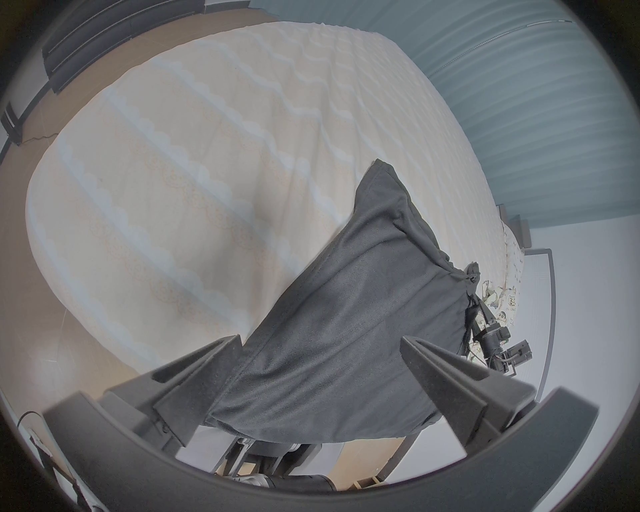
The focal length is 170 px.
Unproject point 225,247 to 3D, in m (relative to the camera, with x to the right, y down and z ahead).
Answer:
(-0.080, -0.007, 0.138)

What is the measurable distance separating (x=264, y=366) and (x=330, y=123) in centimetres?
30.3

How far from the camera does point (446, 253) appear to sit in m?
0.315

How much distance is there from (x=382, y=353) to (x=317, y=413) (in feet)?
0.377

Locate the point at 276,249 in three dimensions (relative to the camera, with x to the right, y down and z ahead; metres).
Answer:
(-0.039, -0.007, 0.159)

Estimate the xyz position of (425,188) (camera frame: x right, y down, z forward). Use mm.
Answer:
(219, -139, 307)

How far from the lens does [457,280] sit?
34.2cm

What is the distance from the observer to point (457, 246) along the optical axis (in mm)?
372

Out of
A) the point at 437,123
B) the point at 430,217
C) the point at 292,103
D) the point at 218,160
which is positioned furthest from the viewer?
the point at 437,123

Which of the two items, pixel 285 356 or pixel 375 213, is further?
pixel 375 213

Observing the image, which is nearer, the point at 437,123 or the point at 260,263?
the point at 260,263

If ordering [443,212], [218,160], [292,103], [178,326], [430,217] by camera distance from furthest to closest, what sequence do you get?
[443,212] > [430,217] > [292,103] > [218,160] > [178,326]

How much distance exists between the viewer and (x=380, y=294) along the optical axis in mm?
207

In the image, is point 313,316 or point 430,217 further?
point 430,217

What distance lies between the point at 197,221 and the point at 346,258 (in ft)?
0.484

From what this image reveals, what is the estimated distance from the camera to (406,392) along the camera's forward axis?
24.5 centimetres

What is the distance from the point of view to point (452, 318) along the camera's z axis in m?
0.323

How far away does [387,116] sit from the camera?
0.279 metres

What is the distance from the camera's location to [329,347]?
0.169 metres

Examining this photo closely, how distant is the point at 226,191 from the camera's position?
0.141m

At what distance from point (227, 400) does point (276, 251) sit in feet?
0.499

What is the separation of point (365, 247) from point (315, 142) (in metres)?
0.142

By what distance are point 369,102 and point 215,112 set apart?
0.280 metres
